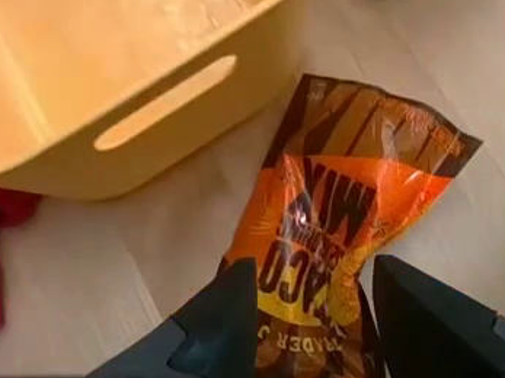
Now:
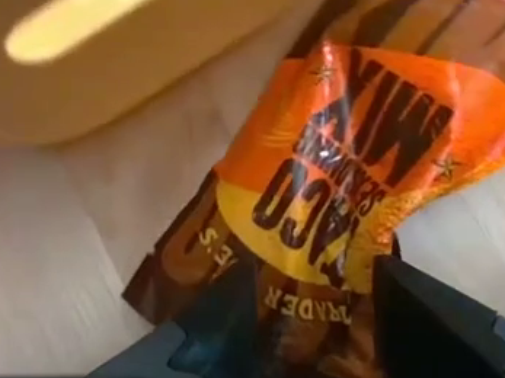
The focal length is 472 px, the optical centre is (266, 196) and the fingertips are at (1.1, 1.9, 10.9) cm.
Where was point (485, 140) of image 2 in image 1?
[400, 204]
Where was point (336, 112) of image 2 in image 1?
[302, 202]
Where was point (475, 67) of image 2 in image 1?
[384, 158]
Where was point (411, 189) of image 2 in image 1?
[360, 246]
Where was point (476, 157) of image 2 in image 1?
[398, 216]
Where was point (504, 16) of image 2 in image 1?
[396, 121]
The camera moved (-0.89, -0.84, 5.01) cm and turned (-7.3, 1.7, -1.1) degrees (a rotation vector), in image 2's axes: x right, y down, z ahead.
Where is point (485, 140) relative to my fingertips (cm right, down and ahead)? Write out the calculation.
In image 1: (400, 204)
Lens distortion: small
Without the rotation = (400, 204) rotated by (7.3, -1.7, 1.1) degrees = (386, 146)
Disparity in x = 386 − 485 = -99 px
Pixels from centre = 386 − 266 = 120 px
Depth = (focal length × move right − pixels from centre × move ahead) / disparity = (472 × (-0.89) − 120 × 5.01) / (-99) = (-420.08 − 601.2) / (-99) = -1021.28 / (-99) = 10.3 cm
Right of the camera = (x − centre x) × depth / focal length = (485 − 266) × 10.3 / 472 = 4.8 cm
Down from the camera = (y − centre y) × depth / focal length = (140 − 196) × 10.3 / 472 = -1.2 cm
Offset = (right, down, depth) − fingertips = (4.8, -1.2, 10.3) − (1.1, 1.9, 10.9) = (3.7, -3.1, -0.6) cm
Would closing now pinch that exact spot? no
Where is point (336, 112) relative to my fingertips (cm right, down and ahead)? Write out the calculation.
In image 1: (302, 202)
Lens distortion: small
Without the rotation = (302, 202) rotated by (7.3, -1.7, 1.1) degrees = (289, 142)
Disparity in x = 289 − 336 = -47 px
Pixels from centre = 289 − 266 = 23 px
Depth = (focal length × move right − pixels from centre × move ahead) / disparity = (472 × (-0.89) − 23 × 5.01) / (-47) = (-420.08 − 115.23) / (-47) = -535.31 / (-47) = 11.4 cm
Right of the camera = (x − centre x) × depth / focal length = (336 − 266) × 11.4 / 472 = 1.7 cm
Down from the camera = (y − centre y) × depth / focal length = (112 − 196) × 11.4 / 472 = -2.0 cm
Offset = (right, down, depth) − fingertips = (1.7, -2.0, 11.4) − (1.1, 1.9, 10.9) = (0.6, -3.9, 0.5) cm
Would closing now pinch that exact spot? no
